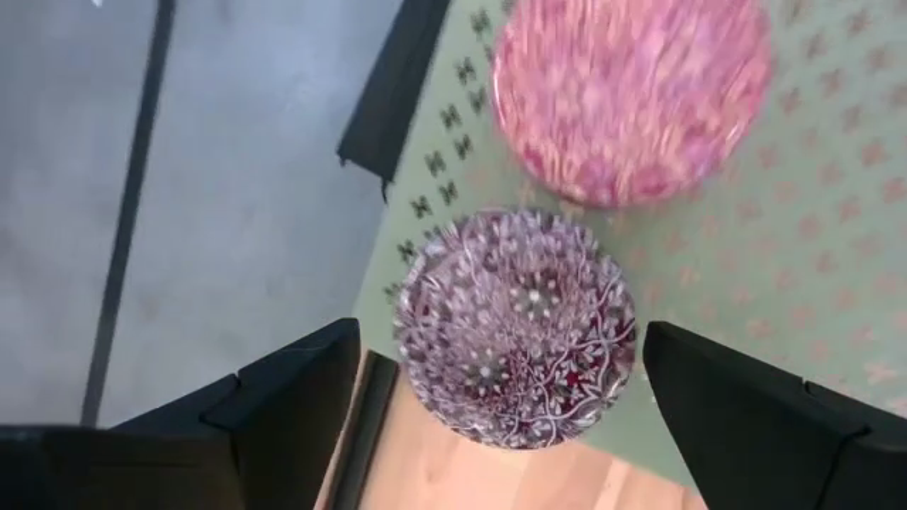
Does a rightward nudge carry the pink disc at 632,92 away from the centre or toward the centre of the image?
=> Away from the centre
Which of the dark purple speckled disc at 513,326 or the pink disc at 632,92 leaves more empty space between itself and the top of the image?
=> The dark purple speckled disc
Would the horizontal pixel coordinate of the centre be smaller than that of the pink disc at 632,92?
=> Yes
